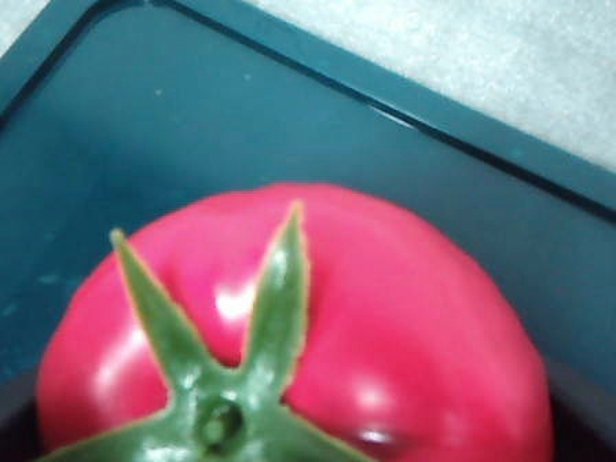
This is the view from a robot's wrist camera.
Taking depth into account, point column 211, row 74 and point column 546, row 129 are 9.3 cm apart.
Of point column 532, row 370 and point column 68, row 244, the shallower in depth is point column 532, row 370.
Measured from the camera, point column 376, row 172 is 16.2 cm away.
Point column 545, row 182 appears at a camera distance of 15.6 cm.
